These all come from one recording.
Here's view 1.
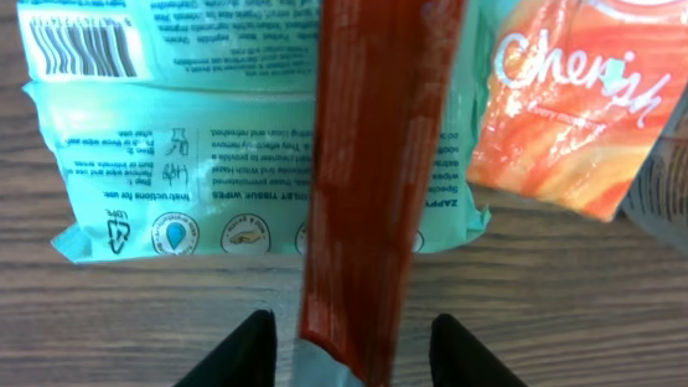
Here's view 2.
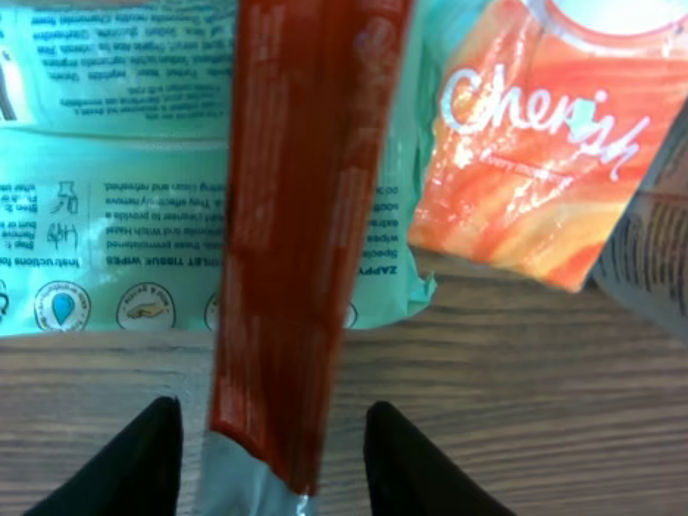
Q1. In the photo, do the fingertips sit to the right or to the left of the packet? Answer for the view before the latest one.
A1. left

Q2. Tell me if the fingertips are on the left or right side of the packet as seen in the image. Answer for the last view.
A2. left

